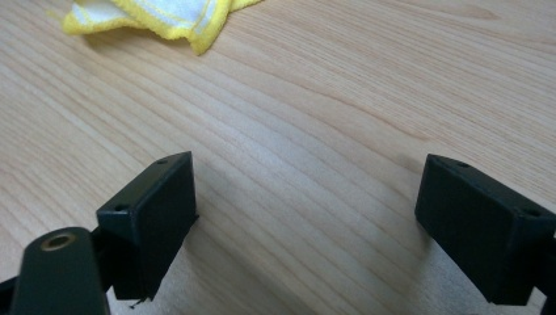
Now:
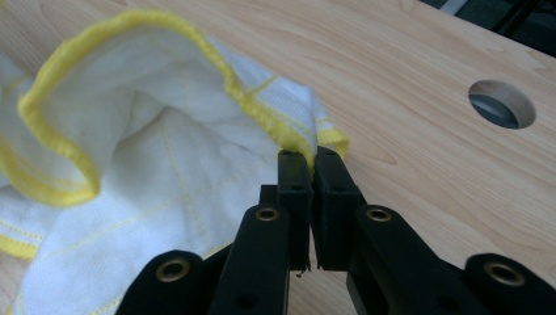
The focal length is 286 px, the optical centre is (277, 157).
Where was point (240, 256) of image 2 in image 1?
on the gripper
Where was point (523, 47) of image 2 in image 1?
out of view
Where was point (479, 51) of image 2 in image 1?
out of view
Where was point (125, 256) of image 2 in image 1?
out of view
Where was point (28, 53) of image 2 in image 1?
out of view
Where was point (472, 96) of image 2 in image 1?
out of view
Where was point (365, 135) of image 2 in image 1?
out of view
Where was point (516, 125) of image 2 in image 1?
out of view
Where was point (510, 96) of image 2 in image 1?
out of view
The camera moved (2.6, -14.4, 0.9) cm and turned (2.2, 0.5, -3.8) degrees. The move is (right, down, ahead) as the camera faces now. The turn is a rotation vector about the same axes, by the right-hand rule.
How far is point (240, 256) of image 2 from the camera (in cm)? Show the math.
In image 1: it moves with the camera, so can't triangulate
Estimated depth ≈ 5.7 cm
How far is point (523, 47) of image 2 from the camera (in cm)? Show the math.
In image 1: out of view, so can't triangulate
Estimated depth ≈ 25.8 cm
